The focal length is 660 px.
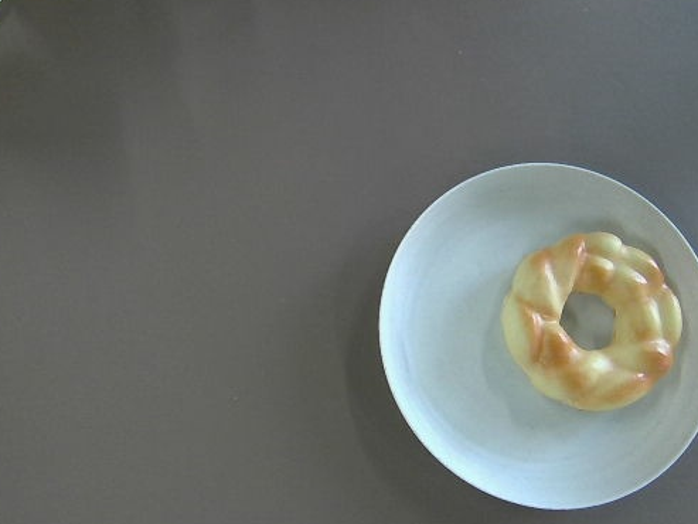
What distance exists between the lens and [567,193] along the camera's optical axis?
1.362ft

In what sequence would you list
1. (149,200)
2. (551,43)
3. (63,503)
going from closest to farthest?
(63,503), (149,200), (551,43)

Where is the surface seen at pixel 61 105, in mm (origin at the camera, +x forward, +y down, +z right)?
(411, -99, -182)

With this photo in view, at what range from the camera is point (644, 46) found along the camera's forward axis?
451 mm

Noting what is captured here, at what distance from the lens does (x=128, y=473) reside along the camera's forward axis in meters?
0.369

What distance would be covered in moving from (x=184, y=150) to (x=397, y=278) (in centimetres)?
15.5

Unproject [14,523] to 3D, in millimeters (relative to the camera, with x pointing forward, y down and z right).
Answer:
(359, 147, -188)

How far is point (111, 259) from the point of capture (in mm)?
394

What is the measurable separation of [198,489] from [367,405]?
0.355 ft

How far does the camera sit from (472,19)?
44.6 cm

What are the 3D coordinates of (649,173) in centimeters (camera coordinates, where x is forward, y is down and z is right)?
(43.4, -5.7, 19.3)

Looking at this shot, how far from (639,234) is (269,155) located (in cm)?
23.6

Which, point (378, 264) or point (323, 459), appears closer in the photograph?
point (323, 459)

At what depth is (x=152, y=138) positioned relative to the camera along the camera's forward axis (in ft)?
1.350

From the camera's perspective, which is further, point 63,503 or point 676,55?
point 676,55

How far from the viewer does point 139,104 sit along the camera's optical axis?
0.416 meters

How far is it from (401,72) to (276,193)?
0.377ft

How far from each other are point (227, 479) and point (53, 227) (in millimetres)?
185

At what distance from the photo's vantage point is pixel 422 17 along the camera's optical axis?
44.3 cm

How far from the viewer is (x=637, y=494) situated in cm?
39.2

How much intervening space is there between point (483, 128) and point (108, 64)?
0.803 feet

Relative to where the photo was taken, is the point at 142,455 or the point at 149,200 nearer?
the point at 142,455

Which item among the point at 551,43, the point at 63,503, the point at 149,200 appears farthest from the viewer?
the point at 551,43
